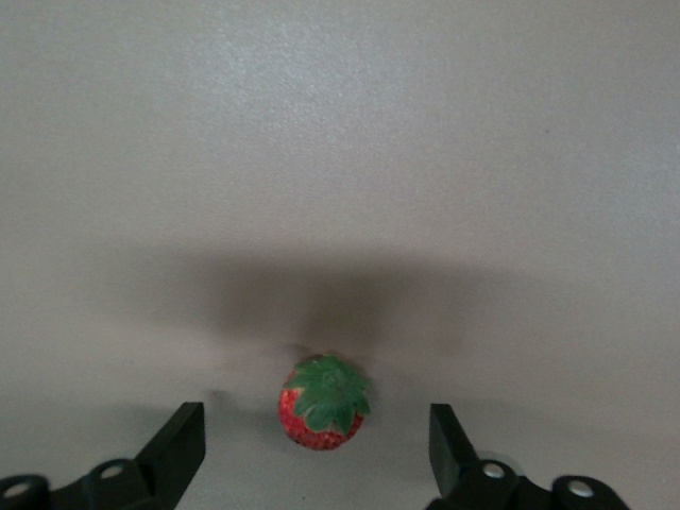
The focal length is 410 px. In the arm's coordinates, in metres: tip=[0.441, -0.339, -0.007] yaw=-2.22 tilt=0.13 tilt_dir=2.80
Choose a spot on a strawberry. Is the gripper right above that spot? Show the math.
Strawberry: at (324, 408)
Where the gripper would land: (317, 415)
Gap right in the picture ≈ 0.004 m
Gap up in the picture ≈ 0.017 m
Picture right, in the arm's axes = (cos(yaw), sin(yaw)) = (cos(-2.22), sin(-2.22)) = (-0.605, -0.797)
Picture up, in the arm's axes = (-sin(yaw), cos(yaw)) = (0.797, -0.605)
Move = gap right × picture right + gap up × picture up = 0.004 × (-0.605, -0.797) + 0.017 × (0.797, -0.605) = (0.011, -0.013) m
Target = tip + move = (0.441, -0.339) + (0.011, -0.013) = (0.452, -0.352) m
Distance to move = √(0.011² + (-0.013)²) = 0.017 m
Lined up (within 0.02 m)? 0.017 < 0.02, so yes
